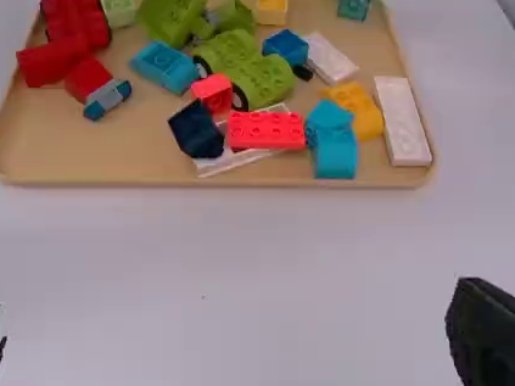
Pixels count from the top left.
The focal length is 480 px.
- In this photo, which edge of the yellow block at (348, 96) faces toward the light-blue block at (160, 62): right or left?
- Left
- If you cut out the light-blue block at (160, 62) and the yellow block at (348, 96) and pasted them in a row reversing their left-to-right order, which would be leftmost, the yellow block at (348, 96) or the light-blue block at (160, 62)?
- The yellow block
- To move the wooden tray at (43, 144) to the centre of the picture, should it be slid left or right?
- Right
